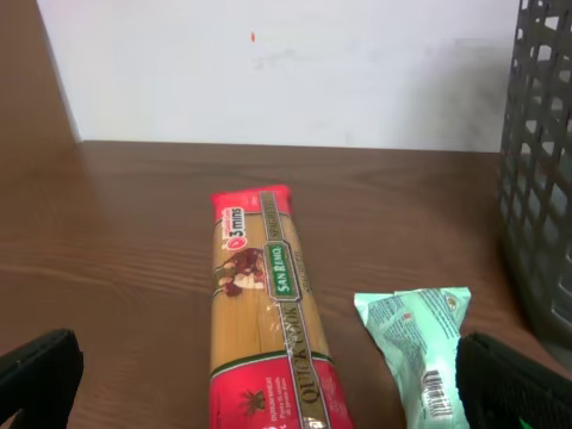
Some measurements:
(1) what is distance of the surface at <476, 254> to the camera
In centimetres, please. Leave out the unit.
Solution: 38.5
(2) What depth would a depth sensor at the camera report for the surface at <359, 33>? In centimetres, please. Leave out the unit.
Solution: 53.4
(3) For this image, is the surface at <86, 408> less than 20 centimeters away from the camera? Return a boolean.
Solution: False
(4) As seen in the photo, which lies farther from the camera: the surface at <567, 325> or the surface at <418, 230>?
Solution: surface at <418, 230>
(5) In this picture, how far from the camera is the surface at <536, 380>? In centimetres, please. Leave out the unit.
Solution: 6.9
(6) What is the distance between the surface at <536, 380> and the surface at <476, 254>, measured point to point? In centimetres, please. Leave out the unit.
Solution: 34.6
(7) The surface at <374, 339> — depth? In centimetres, please. Leave out the unit.
Solution: 28.8
